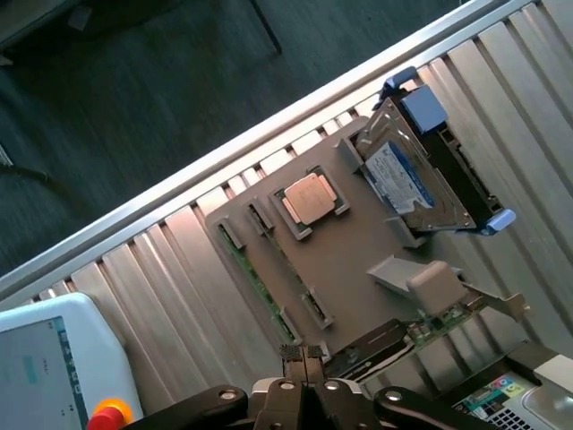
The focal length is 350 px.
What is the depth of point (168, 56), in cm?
126.0
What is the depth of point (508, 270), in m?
0.373
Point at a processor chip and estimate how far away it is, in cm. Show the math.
Pixel: (309, 199)
Opposite edges: (289, 212), (331, 185)
Apparent size = √((331 − 289)² + (212 − 185)²) = 50 px
Real size ≈ 5.0 cm
Depth = focal length × real size / apparent size = 350 × 5.0 / 50 = 35.0 cm
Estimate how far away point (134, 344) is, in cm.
37.5
